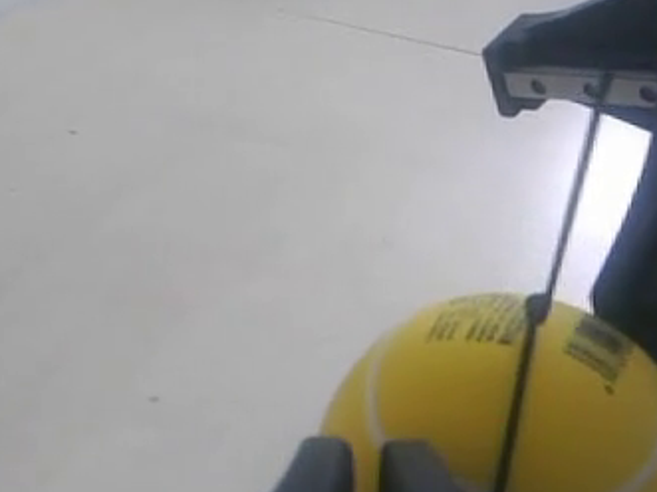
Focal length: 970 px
camera range to the pale floor at pixel (50, 350):
0.439 meters.
range to the spot at (131, 183):
0.573 meters.
which farther the spot at (261, 296) or the spot at (286, 459):
The spot at (261, 296).
which farther the spot at (237, 439) or the spot at (441, 22):
The spot at (441, 22).
the spot at (358, 284) distance to camera:
0.496 meters.
d(the spot at (286, 459), the pale floor at pixel (50, 350)):
0.124 meters.
the spot at (237, 439) → the spot at (441, 22) length:
0.539 meters.
distance from the spot at (131, 183) to the spot at (130, 227):
0.050 meters.
